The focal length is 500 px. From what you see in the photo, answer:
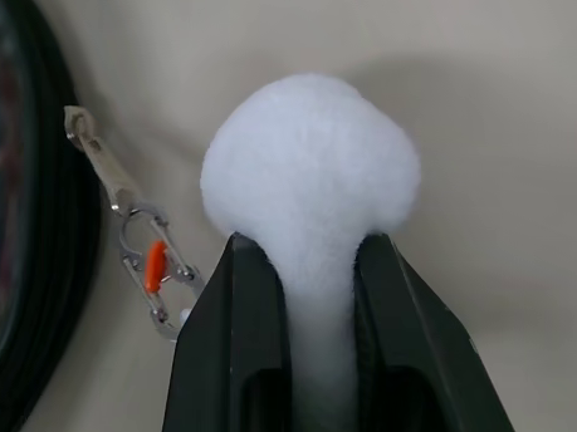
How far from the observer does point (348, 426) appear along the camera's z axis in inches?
2.77

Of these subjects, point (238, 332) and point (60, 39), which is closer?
point (238, 332)

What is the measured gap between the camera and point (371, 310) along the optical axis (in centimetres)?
6.5

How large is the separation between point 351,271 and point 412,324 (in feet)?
0.04

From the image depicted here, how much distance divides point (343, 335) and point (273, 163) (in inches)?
1.07

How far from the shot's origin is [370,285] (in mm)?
68

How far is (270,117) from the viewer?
78 mm

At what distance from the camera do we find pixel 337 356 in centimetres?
7.0

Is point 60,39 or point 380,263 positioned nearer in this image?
point 380,263

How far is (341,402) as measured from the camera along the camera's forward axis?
7.0 centimetres

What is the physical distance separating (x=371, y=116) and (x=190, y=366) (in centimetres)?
4.7

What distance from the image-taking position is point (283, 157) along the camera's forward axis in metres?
0.08

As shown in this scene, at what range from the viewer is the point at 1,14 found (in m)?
0.13

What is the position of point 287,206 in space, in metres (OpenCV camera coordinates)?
(0.000, -0.001, 0.074)

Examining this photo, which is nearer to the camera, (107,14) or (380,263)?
(380,263)

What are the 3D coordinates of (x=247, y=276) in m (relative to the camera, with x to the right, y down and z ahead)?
(-0.006, 0.008, 0.068)

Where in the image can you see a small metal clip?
[150, 270]
